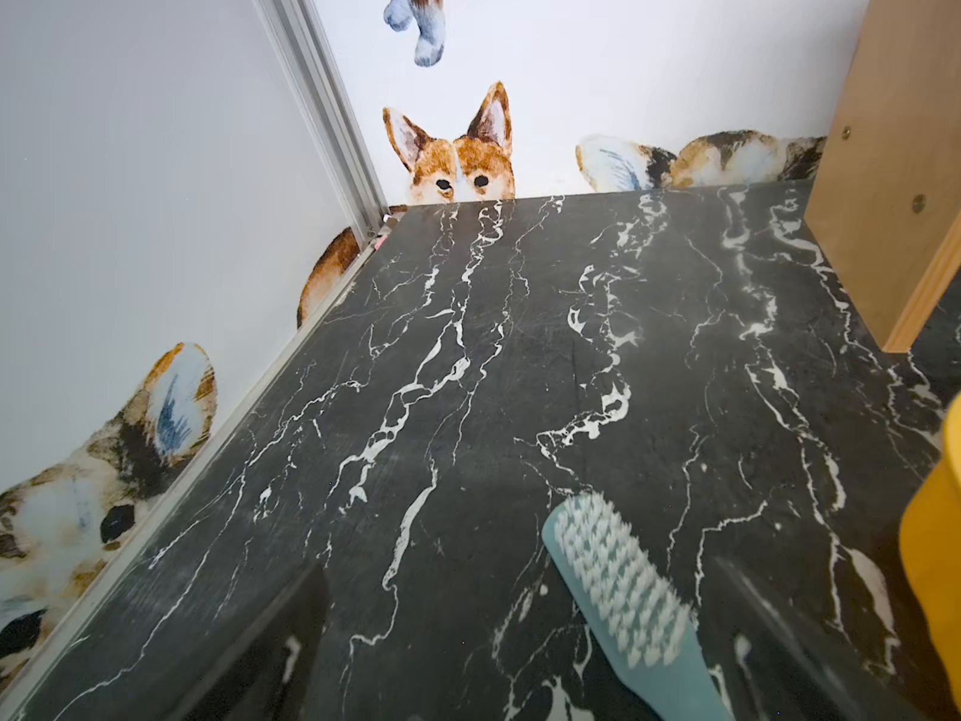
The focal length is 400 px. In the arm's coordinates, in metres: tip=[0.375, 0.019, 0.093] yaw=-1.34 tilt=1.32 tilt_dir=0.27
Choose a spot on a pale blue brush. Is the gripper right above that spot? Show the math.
Pale blue brush: at (641, 624)
Going straight down, the gripper lands at: (549, 675)
Offset right in the image ≈ 0.036 m
Offset up in the image ≈ 0.011 m
Image right, in the arm's axes = (cos(yaw), sin(yaw)) = (cos(-1.34), sin(-1.34)) = (0.229, -0.973)
Image up, in the arm's axes = (-sin(yaw), cos(yaw)) = (0.973, 0.229)
Move = offset right × image right + offset up × image up = 0.036 × (0.229, -0.973) + 0.011 × (0.973, 0.229) = (0.019, -0.033) m
Goal = tip + move = (0.375, 0.019) + (0.019, -0.033) = (0.394, -0.014) m
Length of the move = √(0.019² + (-0.033)²) = 0.038 m
Lined up (within 0.02 m)? 0.038 ≥ 0.02, so no
